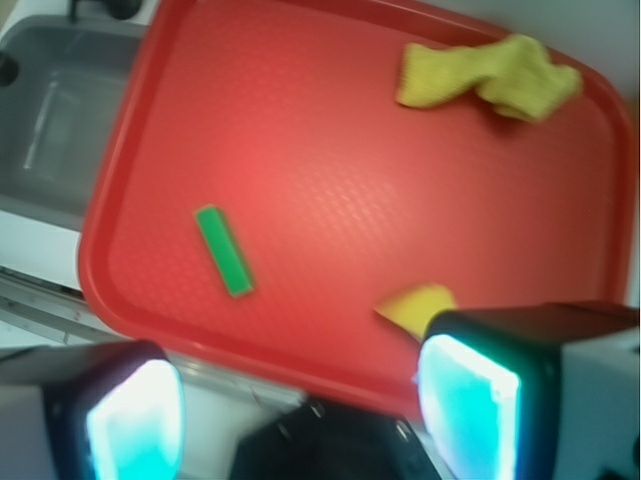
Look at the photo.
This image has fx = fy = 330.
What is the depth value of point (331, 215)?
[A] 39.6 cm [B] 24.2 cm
[B]
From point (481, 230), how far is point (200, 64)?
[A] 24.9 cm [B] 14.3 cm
[A]
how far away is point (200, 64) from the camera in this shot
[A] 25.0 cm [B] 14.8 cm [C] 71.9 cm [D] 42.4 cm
[A]
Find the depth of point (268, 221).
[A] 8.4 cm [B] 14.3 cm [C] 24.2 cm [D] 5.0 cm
[C]
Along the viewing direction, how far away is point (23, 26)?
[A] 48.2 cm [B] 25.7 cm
[B]
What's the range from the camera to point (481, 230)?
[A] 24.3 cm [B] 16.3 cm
[A]
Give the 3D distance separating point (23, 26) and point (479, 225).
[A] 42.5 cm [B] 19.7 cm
[A]
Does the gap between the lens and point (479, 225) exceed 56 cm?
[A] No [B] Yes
[A]
